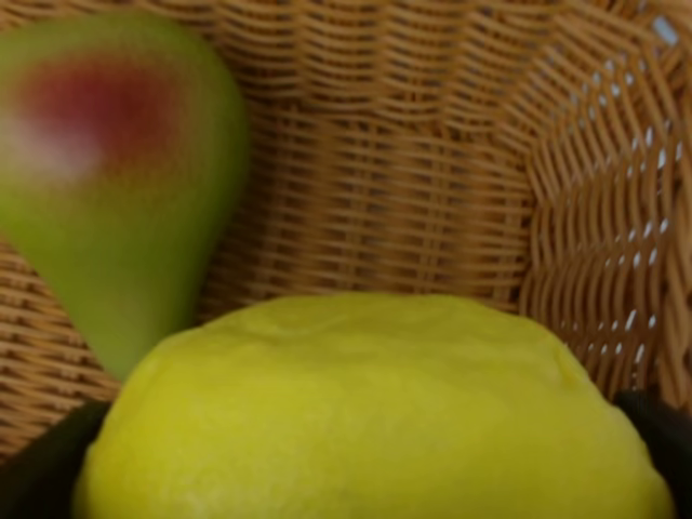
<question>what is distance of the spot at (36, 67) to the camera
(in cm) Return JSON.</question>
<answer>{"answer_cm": 14.7}</answer>
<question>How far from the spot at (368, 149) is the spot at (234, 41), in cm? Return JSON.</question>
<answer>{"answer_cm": 5.5}</answer>
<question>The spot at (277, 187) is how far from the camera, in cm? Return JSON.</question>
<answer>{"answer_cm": 22.2}</answer>
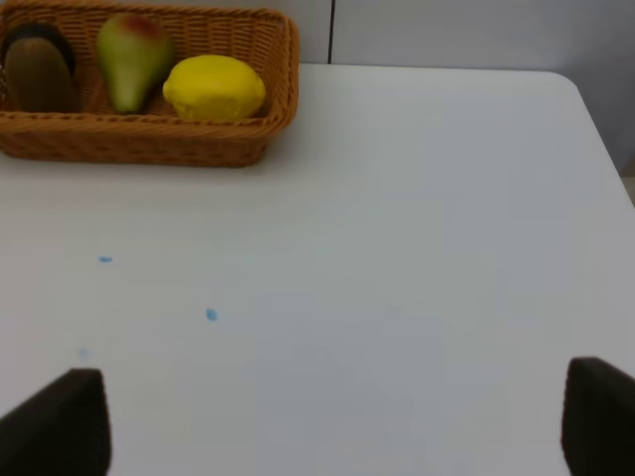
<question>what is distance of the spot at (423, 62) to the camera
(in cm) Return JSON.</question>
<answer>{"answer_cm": 67.4}</answer>
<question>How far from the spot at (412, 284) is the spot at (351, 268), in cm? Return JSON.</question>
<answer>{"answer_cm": 4.9}</answer>
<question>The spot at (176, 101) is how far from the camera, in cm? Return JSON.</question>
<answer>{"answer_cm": 52.8}</answer>
